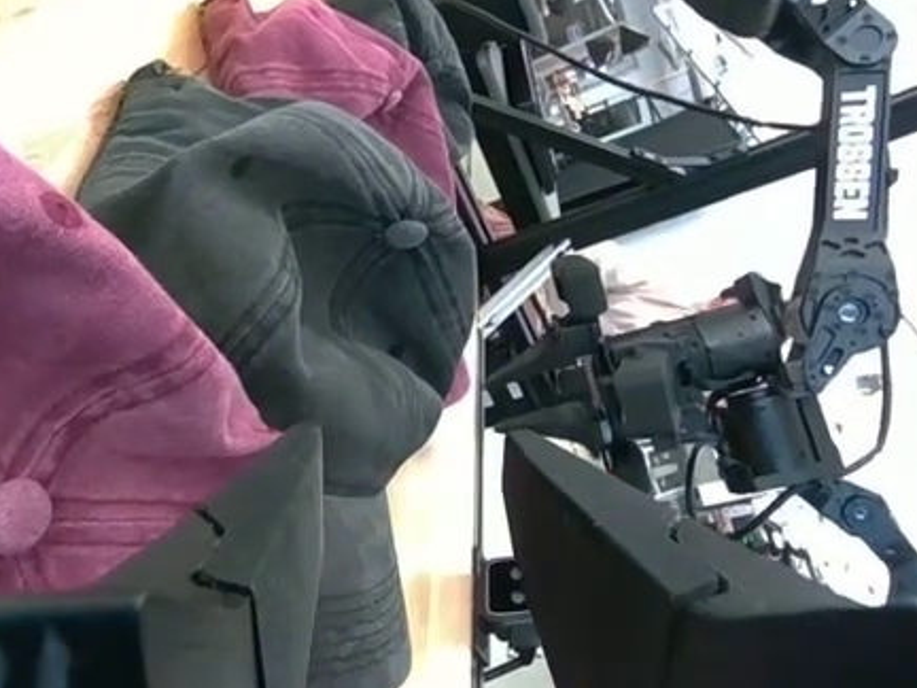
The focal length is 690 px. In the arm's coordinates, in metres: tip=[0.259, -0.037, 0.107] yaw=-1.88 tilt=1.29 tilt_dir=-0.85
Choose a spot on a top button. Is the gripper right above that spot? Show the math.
Top button: at (18, 504)
Spot straight below the gripper: (36, 548)
Gap right in the picture ≈ -0.010 m
Gap up in the picture ≈ 0.005 m
Picture right, in the arm's axes = (cos(yaw), sin(yaw)) = (cos(-1.88), sin(-1.88)) = (-0.304, -0.953)
Picture up, in the arm's axes = (-sin(yaw), cos(yaw)) = (0.953, -0.304)
Move = gap right · picture right + gap up · picture up = -0.010 · (-0.304, -0.953) + 0.005 · (0.953, -0.304) = (0.008, 0.008) m
Target = tip + move = (0.259, -0.037) + (0.008, 0.008) = (0.267, -0.029) m
Length of the move = √(0.008² + 0.008²) = 0.011 m
Lined up (within 0.02 m)? 0.011 < 0.02, so yes
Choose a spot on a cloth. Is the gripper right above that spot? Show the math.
Cloth: at (285, 224)
Spot straight below the gripper: (36, 548)
Gap right in the picture ≈ 0.039 m
Gap up in the picture ≈ 0.115 m
Picture right, in the arm's axes = (cos(yaw), sin(yaw)) = (cos(-1.88), sin(-1.88)) = (-0.304, -0.953)
Picture up, in the arm's axes = (-sin(yaw), cos(yaw)) = (0.953, -0.304)
Move = gap right · picture right + gap up · picture up = 0.039 · (-0.304, -0.953) + 0.115 · (0.953, -0.304) = (0.098, -0.072) m
Target = tip + move = (0.259, -0.037) + (0.098, -0.072) = (0.357, -0.109) m
Length of the move = √(0.098² + (-0.072)²) = 0.122 m
Lined up (within 0.02 m)? 0.122 ≥ 0.02, so no
